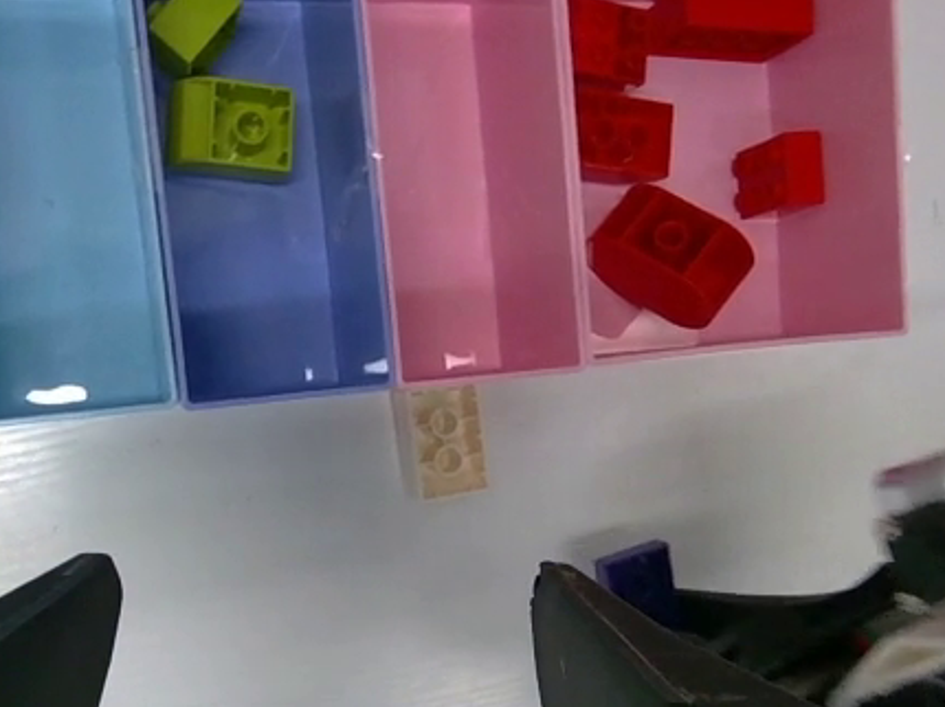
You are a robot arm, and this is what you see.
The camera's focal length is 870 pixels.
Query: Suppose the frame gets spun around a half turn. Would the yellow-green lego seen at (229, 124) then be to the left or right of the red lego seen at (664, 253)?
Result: Right
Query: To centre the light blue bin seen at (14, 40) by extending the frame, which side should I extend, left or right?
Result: Left
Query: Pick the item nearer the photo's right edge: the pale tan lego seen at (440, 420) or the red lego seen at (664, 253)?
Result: The red lego
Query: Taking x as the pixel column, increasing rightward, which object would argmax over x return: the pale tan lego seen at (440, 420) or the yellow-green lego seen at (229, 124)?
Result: The pale tan lego
